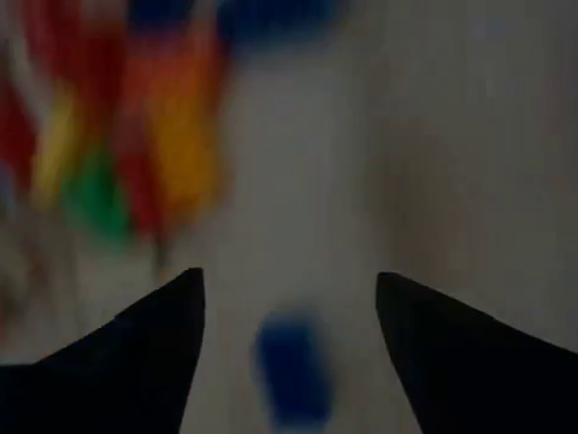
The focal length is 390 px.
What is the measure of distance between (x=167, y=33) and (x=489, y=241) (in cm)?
21.3

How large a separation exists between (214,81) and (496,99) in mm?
150

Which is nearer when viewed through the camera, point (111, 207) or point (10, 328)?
point (111, 207)

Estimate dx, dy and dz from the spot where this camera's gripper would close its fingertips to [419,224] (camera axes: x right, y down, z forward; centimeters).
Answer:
(6.9, -1.4, 10.9)

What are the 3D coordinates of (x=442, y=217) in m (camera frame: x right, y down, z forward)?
(0.081, 0.000, 0.214)

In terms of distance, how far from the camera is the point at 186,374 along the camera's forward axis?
0.284ft

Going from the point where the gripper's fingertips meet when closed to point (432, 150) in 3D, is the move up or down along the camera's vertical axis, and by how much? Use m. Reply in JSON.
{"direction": "up", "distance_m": 0.054}

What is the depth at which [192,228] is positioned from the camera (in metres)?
0.264

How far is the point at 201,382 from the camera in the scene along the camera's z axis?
287 millimetres

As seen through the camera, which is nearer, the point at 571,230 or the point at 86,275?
the point at 571,230

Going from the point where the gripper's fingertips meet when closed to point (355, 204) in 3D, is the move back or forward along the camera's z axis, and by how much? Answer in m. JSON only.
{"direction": "forward", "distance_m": 0.118}

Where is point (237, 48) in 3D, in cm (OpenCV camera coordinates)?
(-3.1, -10.0, 22.9)

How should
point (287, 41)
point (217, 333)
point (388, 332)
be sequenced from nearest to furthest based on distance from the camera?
point (388, 332) < point (287, 41) < point (217, 333)

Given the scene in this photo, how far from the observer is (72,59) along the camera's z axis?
24.3cm

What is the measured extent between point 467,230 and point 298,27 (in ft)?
0.458

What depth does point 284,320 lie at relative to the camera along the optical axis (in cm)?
25.5

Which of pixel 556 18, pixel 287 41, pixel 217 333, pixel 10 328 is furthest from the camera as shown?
pixel 10 328

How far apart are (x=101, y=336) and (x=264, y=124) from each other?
7.40 inches

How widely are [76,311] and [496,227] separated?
12.38 inches

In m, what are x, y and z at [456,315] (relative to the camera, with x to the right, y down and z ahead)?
(0.033, 0.019, 0.080)

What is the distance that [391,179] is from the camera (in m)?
0.219

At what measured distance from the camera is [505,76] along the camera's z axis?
193 mm

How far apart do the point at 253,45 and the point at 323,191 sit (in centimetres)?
9.4

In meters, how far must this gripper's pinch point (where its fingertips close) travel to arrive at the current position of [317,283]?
0.136

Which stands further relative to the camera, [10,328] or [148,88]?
[10,328]

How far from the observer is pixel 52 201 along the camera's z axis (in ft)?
0.978

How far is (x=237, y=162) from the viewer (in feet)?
0.804
